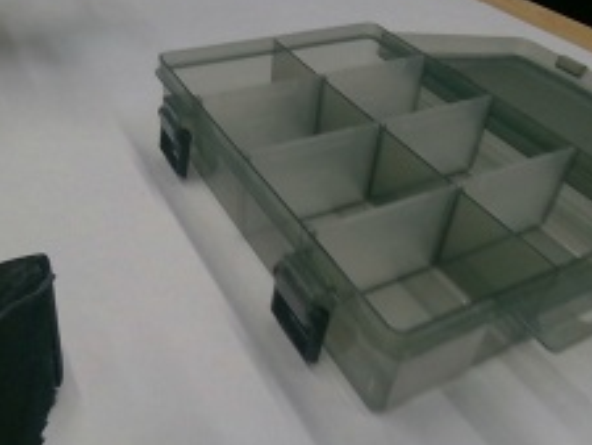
[request] What distance is there between the surface at (306, 425) and the box at (435, 198)?
(A) 0.090 metres
(B) 0.049 metres
[reply] A
[request] Give me the range from the camera to the box at (435, 198).
(A) 1.846 metres
(B) 0.888 metres
(C) 0.205 metres
(D) 0.427 metres
[reply] C
[request] Which object lies further away from the lens, the surface at (306, 425) or the surface at (174, 246)?
(A) the surface at (306, 425)
(B) the surface at (174, 246)
[reply] B
